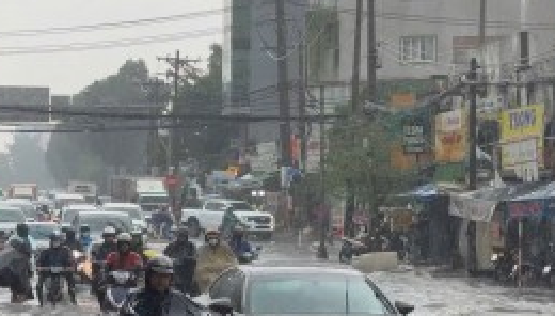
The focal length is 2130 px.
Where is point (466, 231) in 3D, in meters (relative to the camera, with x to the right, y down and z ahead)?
(5.22, 2.04, 59.14)

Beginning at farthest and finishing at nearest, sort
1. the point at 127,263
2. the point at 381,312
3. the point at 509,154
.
the point at 509,154, the point at 127,263, the point at 381,312

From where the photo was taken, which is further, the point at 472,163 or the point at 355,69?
the point at 355,69

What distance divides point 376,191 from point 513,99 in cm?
689

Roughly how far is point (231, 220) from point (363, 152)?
25159 mm

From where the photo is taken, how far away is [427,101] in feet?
220

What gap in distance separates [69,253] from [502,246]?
1959cm

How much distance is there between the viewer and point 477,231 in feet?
189

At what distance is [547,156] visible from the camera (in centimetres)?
5215

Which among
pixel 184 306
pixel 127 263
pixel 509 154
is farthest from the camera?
pixel 509 154

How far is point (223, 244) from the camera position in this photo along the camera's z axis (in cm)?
3188

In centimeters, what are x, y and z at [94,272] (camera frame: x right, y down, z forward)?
(-287, 180, 3342)

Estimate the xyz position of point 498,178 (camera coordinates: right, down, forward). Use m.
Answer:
(5.92, 0.54, 57.38)

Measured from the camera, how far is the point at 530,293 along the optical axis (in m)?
45.6

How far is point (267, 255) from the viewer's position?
208ft

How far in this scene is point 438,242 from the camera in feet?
209

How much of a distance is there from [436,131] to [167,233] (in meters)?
10.6

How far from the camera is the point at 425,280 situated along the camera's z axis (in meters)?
51.4

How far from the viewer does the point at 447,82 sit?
7264 centimetres

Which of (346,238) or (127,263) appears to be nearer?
(127,263)

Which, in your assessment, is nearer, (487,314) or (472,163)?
(487,314)

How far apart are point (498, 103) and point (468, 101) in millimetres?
1682

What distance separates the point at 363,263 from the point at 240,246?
52.5 feet
